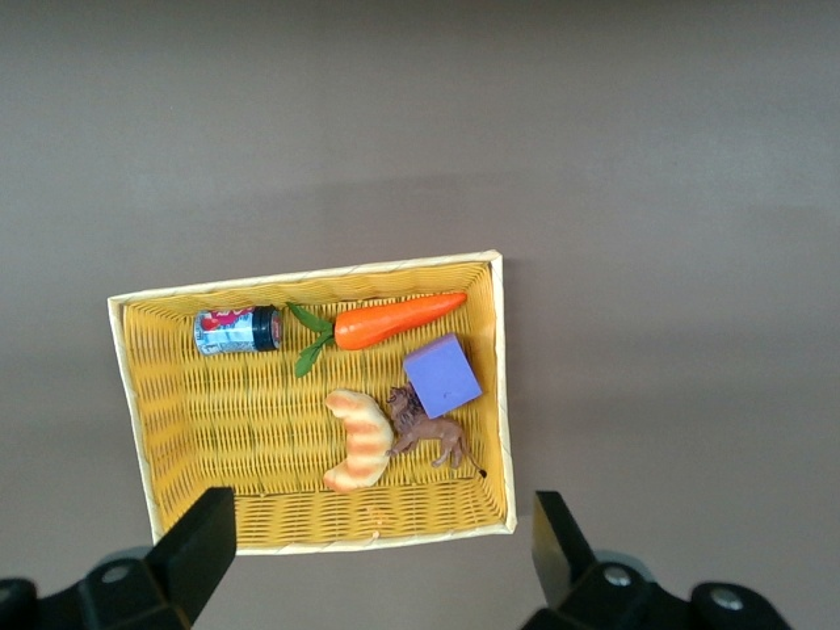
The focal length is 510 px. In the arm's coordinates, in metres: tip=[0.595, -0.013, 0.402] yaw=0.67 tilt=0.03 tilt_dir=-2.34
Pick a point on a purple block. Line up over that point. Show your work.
Purple block: pixel (439, 370)
Going straight down, the gripper lands at: (419, 327)
Gap right in the picture ≈ 0.020 m
Gap up in the picture ≈ -0.035 m
Picture right, in the arm's axes = (cos(yaw), sin(yaw)) = (cos(0.67), sin(0.67)) = (0.784, 0.621)
Picture up, in the arm's axes = (-sin(yaw), cos(yaw)) = (-0.621, 0.784)
Move = gap right * picture right + gap up * picture up = 0.020 * (0.784, 0.621) + (-0.035) * (-0.621, 0.784) = (0.037, -0.015) m
Goal = tip + move = (0.595, -0.013) + (0.037, -0.015) = (0.632, -0.028) m
Distance to move = sqrt(0.037^2 + (-0.015)^2) = 0.040 m
Lined up before moving (within 0.02 m)? 0.040 >= 0.02, so no
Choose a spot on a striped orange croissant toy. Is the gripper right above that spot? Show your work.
Striped orange croissant toy: pixel (365, 423)
Going straight down, the gripper lands at: (419, 327)
Gap right in the picture ≈ -0.059 m
Gap up in the picture ≈ -0.097 m
Picture right, in the arm's axes = (cos(yaw), sin(yaw)) = (cos(0.67), sin(0.67)) = (0.784, 0.621)
Picture up, in the arm's axes = (-sin(yaw), cos(yaw)) = (-0.621, 0.784)
Move = gap right * picture right + gap up * picture up = -0.059 * (0.784, 0.621) + (-0.097) * (-0.621, 0.784) = (0.014, -0.113) m
Goal = tip + move = (0.595, -0.013) + (0.014, -0.113) = (0.609, -0.126) m
Distance to move = sqrt(0.014^2 + (-0.113)^2) = 0.114 m
Lined up (within 0.02 m)? 0.114 >= 0.02, so no
